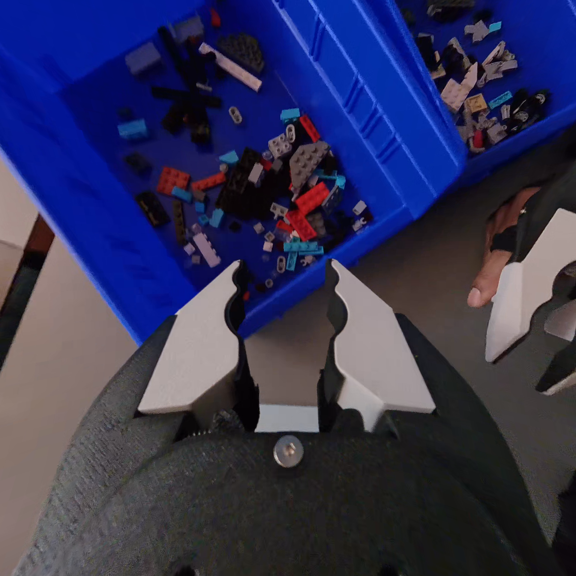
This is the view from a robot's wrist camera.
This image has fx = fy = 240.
> Which is farther out, point (214,202) or the blue bin at (390,149)?
a. point (214,202)
b. the blue bin at (390,149)
a. point (214,202)
> Which is farther out, point (339,148) or point (548,143)?
a. point (548,143)
b. point (339,148)
a. point (548,143)
> Which is farther out, point (255,32) or point (415,387)?
a. point (255,32)
b. point (415,387)
a. point (255,32)
> Which is farther out, point (571,256) or point (536,464)?
a. point (571,256)
b. point (536,464)
b. point (536,464)
